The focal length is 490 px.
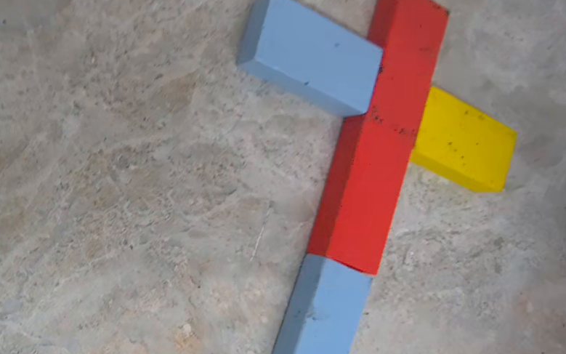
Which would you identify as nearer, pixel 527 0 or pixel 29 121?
pixel 29 121

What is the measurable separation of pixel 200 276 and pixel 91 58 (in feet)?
0.31

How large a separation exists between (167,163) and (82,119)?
38 millimetres

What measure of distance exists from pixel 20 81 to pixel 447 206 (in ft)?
0.69

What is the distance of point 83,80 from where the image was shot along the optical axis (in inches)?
6.80

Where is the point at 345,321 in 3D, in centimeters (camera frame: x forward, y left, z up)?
(22.3, -2.4, -5.9)

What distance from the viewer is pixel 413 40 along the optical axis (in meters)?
0.24

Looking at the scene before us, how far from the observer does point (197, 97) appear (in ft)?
0.65

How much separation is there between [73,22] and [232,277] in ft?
0.38

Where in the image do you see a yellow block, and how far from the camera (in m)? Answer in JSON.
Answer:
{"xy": [461, 140], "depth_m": 0.260}

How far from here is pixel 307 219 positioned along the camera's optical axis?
230 mm

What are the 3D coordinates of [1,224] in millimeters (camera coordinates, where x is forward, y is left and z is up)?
(155, 101, -16)

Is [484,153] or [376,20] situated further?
[484,153]

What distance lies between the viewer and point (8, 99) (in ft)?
0.52

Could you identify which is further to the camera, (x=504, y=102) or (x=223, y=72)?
(x=504, y=102)

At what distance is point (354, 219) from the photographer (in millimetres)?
227

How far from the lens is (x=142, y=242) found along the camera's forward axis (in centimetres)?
18.6

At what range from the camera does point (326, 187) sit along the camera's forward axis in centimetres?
23.3

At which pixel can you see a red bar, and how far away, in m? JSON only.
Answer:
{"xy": [383, 126], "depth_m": 0.235}
